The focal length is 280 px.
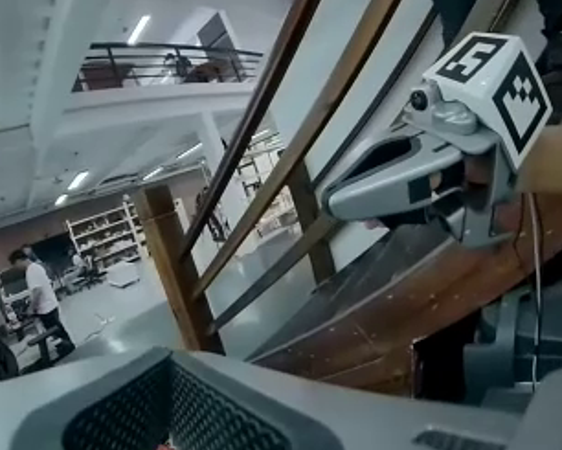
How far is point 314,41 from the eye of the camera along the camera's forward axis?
80.21 inches

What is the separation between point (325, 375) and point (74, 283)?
527.6 cm

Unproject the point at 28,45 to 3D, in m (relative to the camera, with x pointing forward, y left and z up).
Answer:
(1.123, 1.568, 1.285)

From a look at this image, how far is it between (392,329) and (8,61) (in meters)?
2.661

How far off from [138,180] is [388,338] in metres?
5.690

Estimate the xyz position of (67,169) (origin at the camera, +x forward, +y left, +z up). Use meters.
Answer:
(3.832, 3.694, 1.026)

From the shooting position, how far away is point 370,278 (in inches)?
50.12

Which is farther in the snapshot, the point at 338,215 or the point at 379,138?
the point at 379,138

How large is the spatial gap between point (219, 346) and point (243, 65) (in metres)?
5.479

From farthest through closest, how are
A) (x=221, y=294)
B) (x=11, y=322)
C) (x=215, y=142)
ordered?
1. (x=215, y=142)
2. (x=221, y=294)
3. (x=11, y=322)

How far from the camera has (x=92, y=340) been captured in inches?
97.48

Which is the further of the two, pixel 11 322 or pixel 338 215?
pixel 11 322

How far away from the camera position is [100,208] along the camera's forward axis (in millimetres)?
5216

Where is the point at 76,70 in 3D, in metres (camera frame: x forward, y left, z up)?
(1.457, 1.381, 1.170)

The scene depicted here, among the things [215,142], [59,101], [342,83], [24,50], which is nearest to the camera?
[342,83]

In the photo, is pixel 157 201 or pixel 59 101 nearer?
pixel 157 201

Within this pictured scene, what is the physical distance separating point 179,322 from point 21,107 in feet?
8.217

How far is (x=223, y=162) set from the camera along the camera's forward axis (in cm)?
94.6

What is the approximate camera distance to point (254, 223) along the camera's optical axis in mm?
965

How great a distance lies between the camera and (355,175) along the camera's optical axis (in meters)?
0.253

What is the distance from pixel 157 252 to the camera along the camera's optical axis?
1.299 m

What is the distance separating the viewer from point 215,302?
10.303 ft

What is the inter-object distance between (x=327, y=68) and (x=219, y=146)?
8.169 feet
